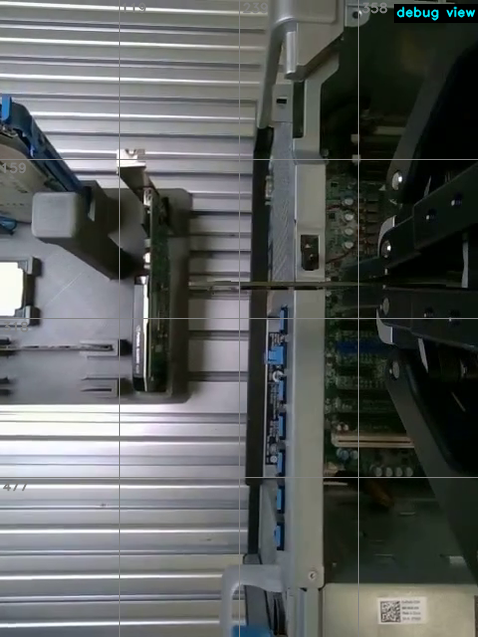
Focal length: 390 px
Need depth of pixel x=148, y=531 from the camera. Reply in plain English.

Pixel x=148, y=531 lies at roughly 35.9 cm from the camera.

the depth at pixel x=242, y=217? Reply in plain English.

Looking through the camera, pixel x=242, y=217 is about 38.6 cm away.

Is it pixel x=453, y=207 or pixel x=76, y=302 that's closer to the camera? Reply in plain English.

In the comparison between pixel x=453, y=207 and pixel x=76, y=302, the closer to the camera is pixel x=453, y=207.

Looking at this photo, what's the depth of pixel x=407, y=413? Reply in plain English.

Pixel x=407, y=413 appears at a camera distance of 9.5 cm.

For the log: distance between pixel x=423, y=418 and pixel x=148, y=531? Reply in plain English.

The direct distance between pixel x=423, y=418 and pixel x=148, y=531 works out to 34.6 cm.

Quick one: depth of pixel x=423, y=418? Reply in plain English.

Pixel x=423, y=418 sits 8.8 cm from the camera.

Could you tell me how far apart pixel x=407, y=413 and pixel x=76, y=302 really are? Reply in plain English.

Going straight from pixel x=407, y=413 to pixel x=76, y=302 covers 33.8 cm.

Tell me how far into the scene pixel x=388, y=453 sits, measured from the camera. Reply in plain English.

The z-distance from the camera to pixel x=388, y=453 is 35.2 cm.

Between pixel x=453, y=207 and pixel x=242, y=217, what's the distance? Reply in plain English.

The distance of pixel x=453, y=207 from pixel x=242, y=217 is about 32.4 cm.

